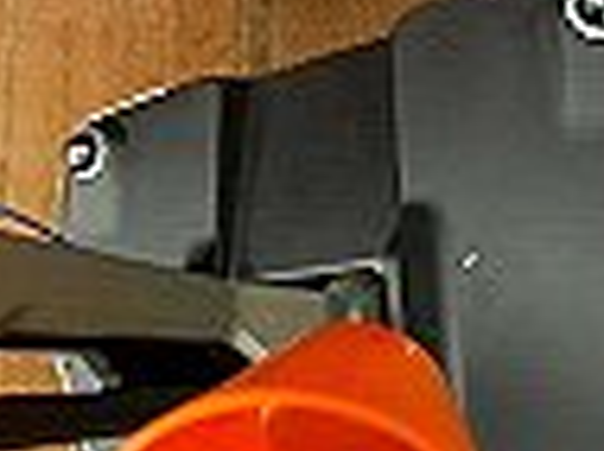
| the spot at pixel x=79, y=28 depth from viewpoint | 1155 mm. |
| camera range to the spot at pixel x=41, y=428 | 284 mm. |
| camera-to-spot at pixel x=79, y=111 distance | 1126 mm. |
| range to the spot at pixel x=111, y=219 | 646 mm. |
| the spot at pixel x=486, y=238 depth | 428 mm. |
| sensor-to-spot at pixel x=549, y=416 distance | 381 mm. |
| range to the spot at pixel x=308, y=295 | 375 mm. |
